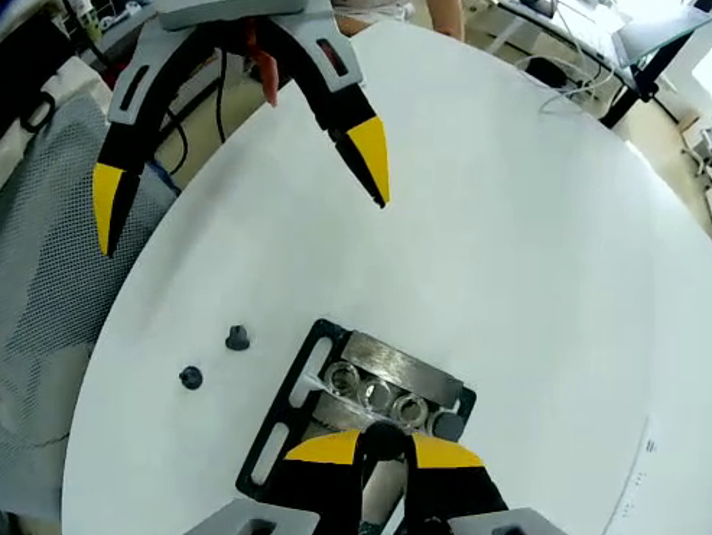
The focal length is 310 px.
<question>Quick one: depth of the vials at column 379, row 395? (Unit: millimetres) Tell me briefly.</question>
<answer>Measured from the camera, the vials at column 379, row 395 is 167 mm away.</answer>
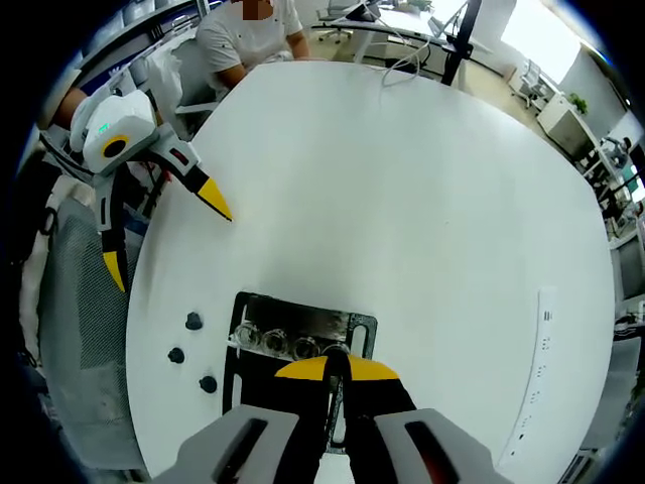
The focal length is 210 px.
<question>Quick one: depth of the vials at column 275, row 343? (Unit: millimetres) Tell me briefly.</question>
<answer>Measured from the camera, the vials at column 275, row 343 is 143 mm away.</answer>
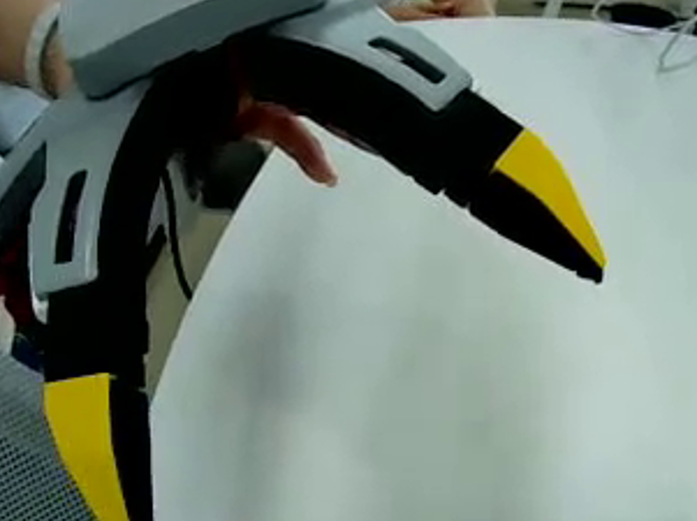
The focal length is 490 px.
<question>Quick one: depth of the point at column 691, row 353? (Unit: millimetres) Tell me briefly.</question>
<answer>Measured from the camera, the point at column 691, row 353 is 190 mm away.</answer>
